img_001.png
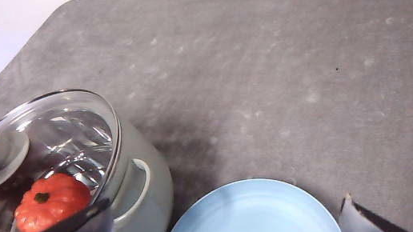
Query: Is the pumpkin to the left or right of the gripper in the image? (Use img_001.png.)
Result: left
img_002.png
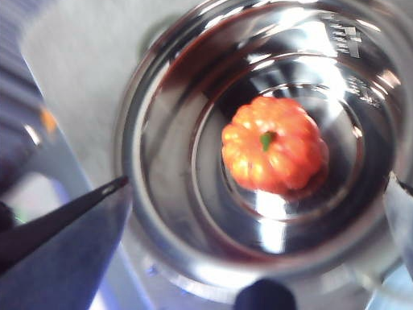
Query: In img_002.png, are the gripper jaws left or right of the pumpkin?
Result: left
